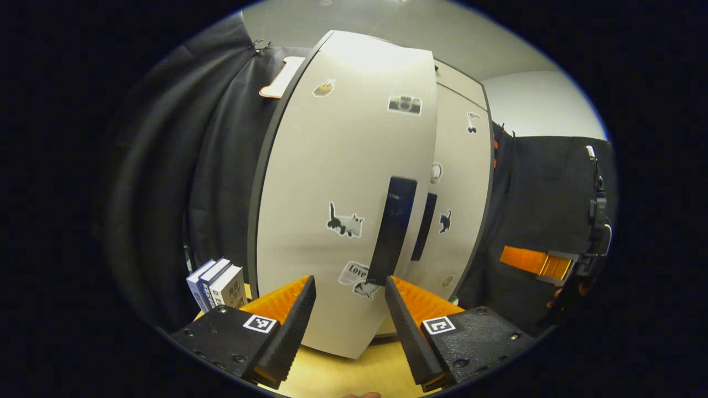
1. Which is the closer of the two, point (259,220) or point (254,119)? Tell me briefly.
Should be point (259,220).
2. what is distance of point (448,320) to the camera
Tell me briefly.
Close to 6.1 cm.
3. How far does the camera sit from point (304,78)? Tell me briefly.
Depth: 23.6 cm.
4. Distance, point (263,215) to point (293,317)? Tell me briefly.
I get 21.9 cm.
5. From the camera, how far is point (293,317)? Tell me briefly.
Estimated at 7.6 cm.
